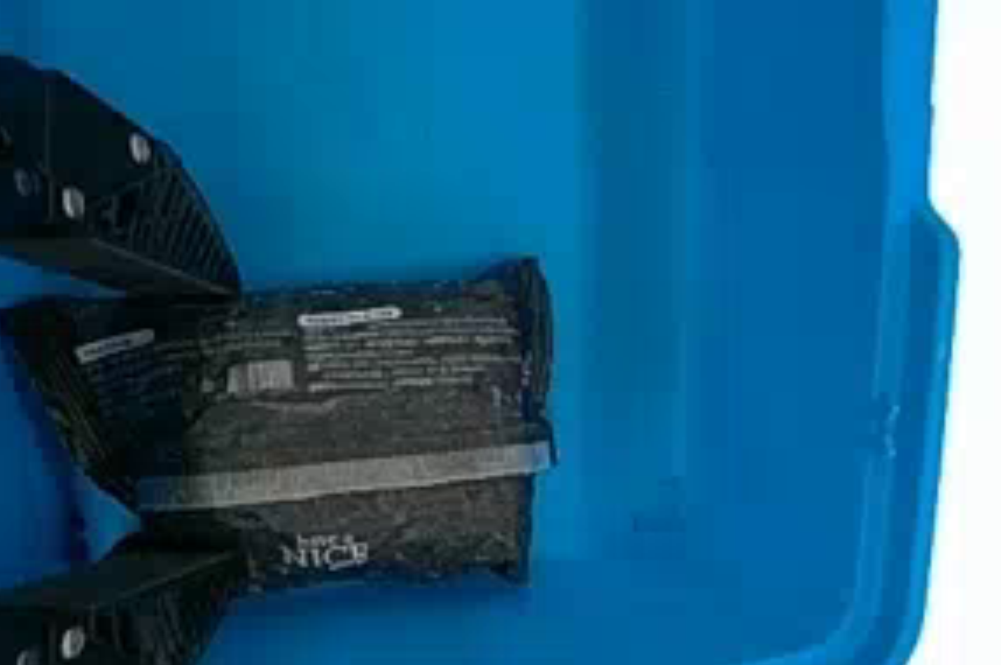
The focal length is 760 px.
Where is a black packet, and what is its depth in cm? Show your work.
Location: (313, 428)
Edges: (75, 456), (546, 417)
Span in the image = √((546 − 75)² + (456 − 417)²) = 473 px
Physical span ≈ 11.4 cm
Depth = focal length × physical span ÷ span in the image = 760 × 11.4 ÷ 473 = 18.3 cm
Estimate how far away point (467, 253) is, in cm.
21.6
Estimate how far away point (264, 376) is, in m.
0.179
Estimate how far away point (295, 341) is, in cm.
18.1
